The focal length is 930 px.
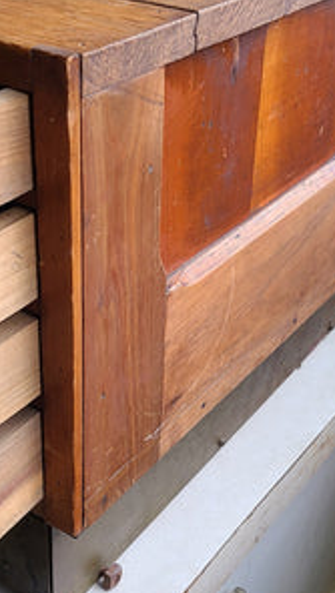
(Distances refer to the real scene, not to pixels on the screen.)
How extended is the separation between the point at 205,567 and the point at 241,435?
172mm

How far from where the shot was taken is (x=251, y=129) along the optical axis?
678 millimetres

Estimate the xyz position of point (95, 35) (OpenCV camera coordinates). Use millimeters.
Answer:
(-40, -144, 509)

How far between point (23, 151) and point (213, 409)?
41cm

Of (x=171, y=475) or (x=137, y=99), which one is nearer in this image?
(x=137, y=99)

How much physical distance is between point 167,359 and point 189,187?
0.12 m

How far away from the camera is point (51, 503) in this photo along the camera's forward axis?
644 mm

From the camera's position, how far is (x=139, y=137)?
0.55m

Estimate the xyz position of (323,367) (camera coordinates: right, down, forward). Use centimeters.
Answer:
(17, 8, 101)

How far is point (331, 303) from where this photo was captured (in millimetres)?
1000

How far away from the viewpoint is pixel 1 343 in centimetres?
55

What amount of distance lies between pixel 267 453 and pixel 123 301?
0.37 metres

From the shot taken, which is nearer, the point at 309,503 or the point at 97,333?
the point at 97,333

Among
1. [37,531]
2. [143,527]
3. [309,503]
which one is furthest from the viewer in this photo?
[309,503]

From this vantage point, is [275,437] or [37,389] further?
[275,437]

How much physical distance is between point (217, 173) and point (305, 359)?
1.33ft

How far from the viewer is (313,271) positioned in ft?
2.78

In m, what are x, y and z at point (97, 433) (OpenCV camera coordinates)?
(-0.05, 0.09, 0.62)

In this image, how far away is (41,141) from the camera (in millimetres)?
499

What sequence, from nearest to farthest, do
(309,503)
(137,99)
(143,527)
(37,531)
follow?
1. (137,99)
2. (37,531)
3. (143,527)
4. (309,503)

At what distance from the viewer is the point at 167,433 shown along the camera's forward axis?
2.31 ft

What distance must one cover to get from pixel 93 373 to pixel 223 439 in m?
0.33

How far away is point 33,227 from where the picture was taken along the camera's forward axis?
53 centimetres
